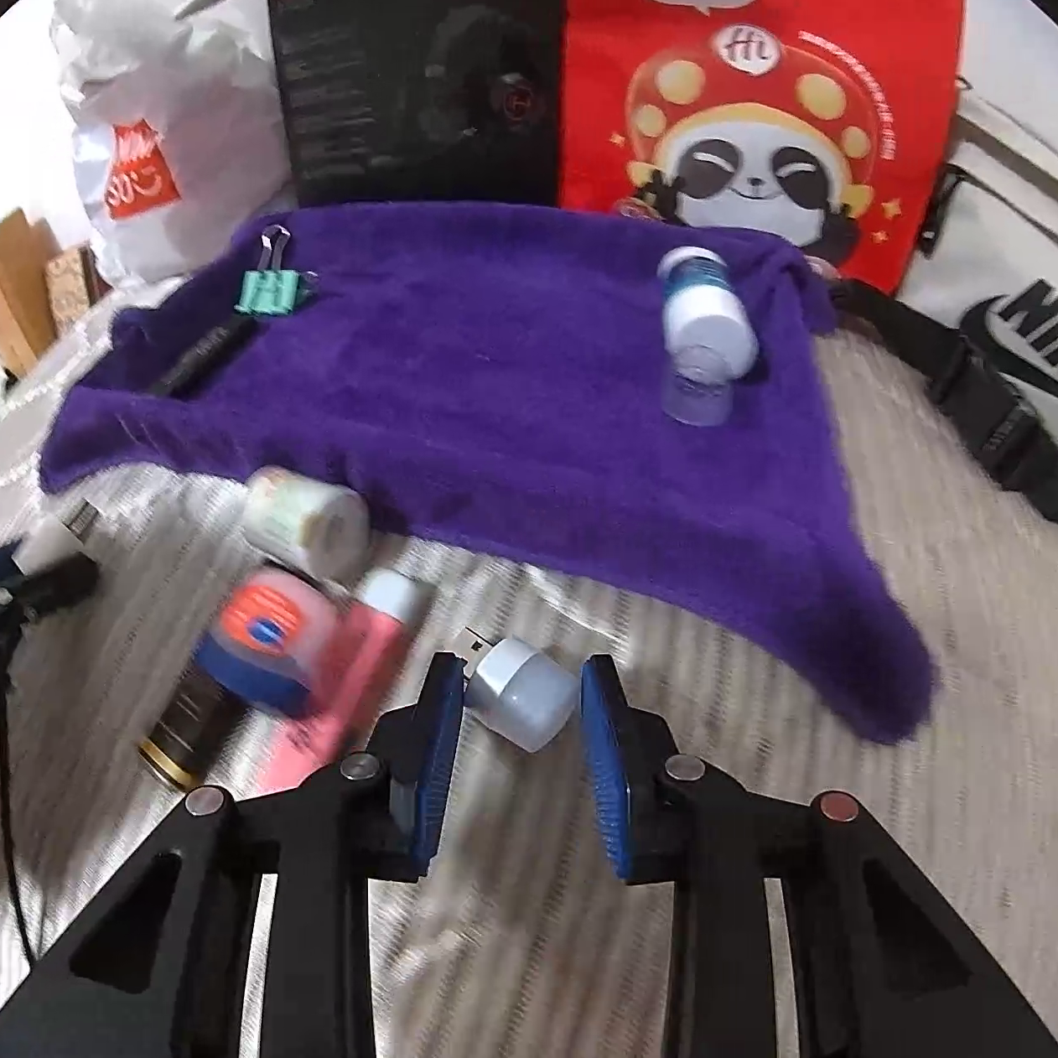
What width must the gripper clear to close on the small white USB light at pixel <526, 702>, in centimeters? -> Around 2.8 centimeters, I'd say.
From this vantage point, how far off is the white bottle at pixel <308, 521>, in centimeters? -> 13.6 centimeters from the camera.
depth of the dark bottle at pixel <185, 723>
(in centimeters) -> Depth: 11.8 centimeters.
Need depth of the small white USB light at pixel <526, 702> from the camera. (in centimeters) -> About 10.8 centimeters from the camera.
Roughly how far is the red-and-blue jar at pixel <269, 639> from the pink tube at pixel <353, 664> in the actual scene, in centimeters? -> Just about 2.4 centimeters.
